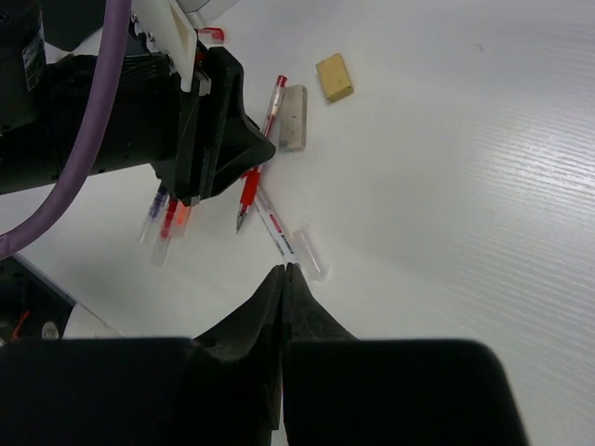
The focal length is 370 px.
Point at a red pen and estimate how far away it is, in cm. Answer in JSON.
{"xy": [246, 200], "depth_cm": 31.5}
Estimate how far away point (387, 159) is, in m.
0.282
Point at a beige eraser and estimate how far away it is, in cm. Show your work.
Position in the image: (333, 74)
Edge pixels: (327, 59), (342, 98)
Size in pixels = √((342 − 327)² + (98 − 59)²) = 42 px
Physical size ≈ 3.5 cm
Depth = focal length × physical size / size in pixels = 370 × 3.5 / 42 = 30.8 cm
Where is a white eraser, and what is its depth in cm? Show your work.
Position in the image: (294, 107)
Edge pixels: (292, 151), (293, 86)
Size in pixels = √((293 − 292)² + (151 − 86)²) = 65 px
Physical size ≈ 5.6 cm
Depth = focal length × physical size / size in pixels = 370 × 5.6 / 65 = 31.9 cm
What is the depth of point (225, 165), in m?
0.260
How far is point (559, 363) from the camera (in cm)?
22.1
